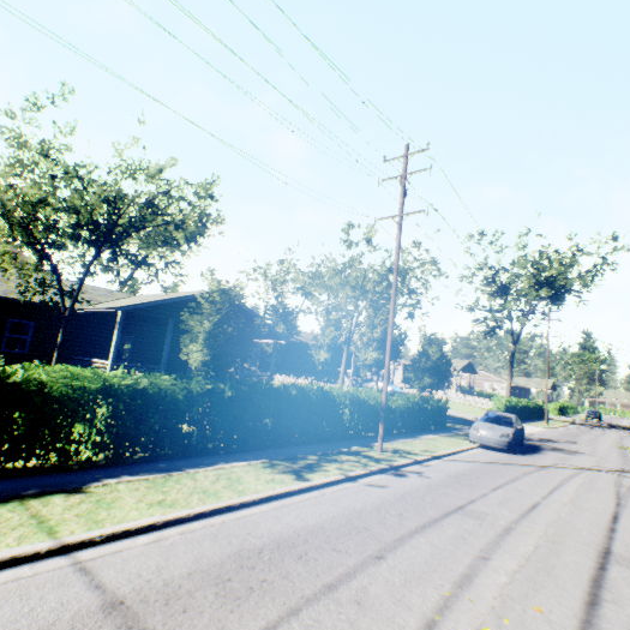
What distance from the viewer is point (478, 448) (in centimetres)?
1751

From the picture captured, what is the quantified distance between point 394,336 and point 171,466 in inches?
859

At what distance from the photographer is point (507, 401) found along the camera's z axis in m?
34.2

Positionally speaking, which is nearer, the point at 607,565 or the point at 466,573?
the point at 466,573

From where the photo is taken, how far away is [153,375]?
1078 cm

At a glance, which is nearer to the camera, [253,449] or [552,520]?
[552,520]

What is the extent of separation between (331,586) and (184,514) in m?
2.84

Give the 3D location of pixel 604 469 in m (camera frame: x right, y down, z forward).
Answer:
(11.85, 6.37, 15.08)

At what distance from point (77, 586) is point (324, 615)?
2.77m

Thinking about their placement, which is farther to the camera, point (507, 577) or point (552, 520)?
point (552, 520)

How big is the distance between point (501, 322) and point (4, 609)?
48629 millimetres

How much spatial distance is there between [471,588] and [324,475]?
496cm

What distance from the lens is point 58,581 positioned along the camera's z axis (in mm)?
4512

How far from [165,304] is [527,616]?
19.1 meters

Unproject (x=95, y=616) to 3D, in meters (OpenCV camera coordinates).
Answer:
(-2.17, 3.01, 3.97)

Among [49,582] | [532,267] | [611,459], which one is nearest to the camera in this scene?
[49,582]

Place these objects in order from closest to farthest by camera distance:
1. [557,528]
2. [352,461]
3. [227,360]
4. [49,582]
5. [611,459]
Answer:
[49,582], [557,528], [352,461], [227,360], [611,459]

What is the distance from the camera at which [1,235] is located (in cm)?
1294

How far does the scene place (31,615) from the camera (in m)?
3.92

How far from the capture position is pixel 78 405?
8.47 metres

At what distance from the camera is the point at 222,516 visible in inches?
267

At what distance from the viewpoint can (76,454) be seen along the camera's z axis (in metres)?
8.47

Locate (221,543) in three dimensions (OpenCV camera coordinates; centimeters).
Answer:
(-136, 338, 578)
